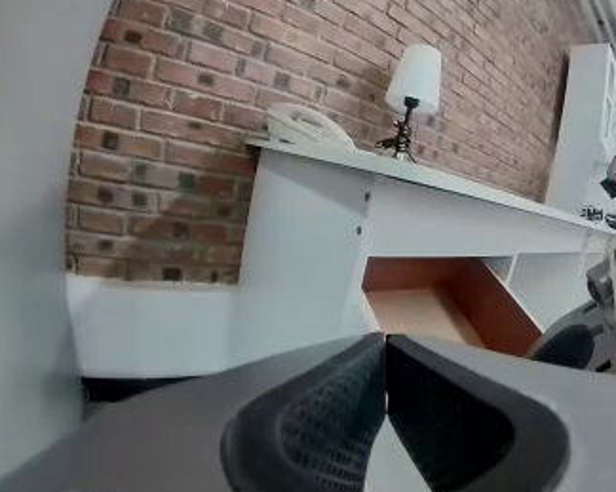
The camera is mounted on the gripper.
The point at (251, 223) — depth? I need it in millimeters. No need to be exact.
Around 629mm.
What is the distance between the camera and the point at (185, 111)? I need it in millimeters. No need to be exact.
Roughly 612mm.
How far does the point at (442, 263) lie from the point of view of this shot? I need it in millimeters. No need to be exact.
Roughly 471mm.
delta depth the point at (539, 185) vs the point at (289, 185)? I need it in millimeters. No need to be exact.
It's 942mm farther away.
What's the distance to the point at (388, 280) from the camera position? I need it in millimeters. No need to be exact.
That's 441mm.
